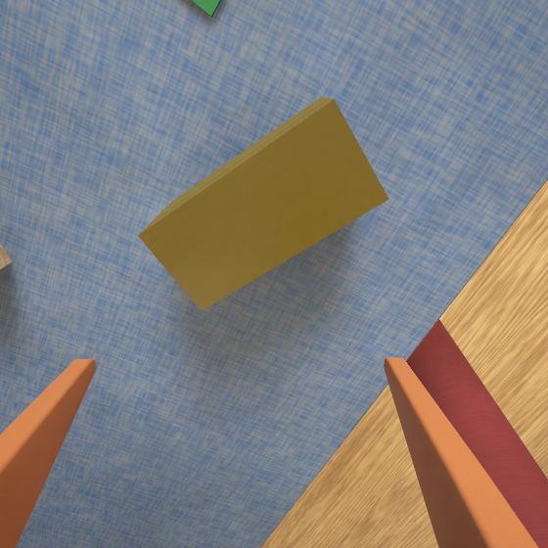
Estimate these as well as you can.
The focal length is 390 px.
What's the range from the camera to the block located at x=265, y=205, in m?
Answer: About 0.152 metres
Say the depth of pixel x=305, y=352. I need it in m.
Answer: About 0.244 metres
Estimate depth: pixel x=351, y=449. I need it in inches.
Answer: About 49.1 inches
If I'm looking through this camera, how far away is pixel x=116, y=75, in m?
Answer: About 0.181 metres
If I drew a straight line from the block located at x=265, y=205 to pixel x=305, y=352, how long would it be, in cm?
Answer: About 12.1 centimetres
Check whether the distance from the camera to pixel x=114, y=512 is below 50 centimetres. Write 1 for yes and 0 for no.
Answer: 1
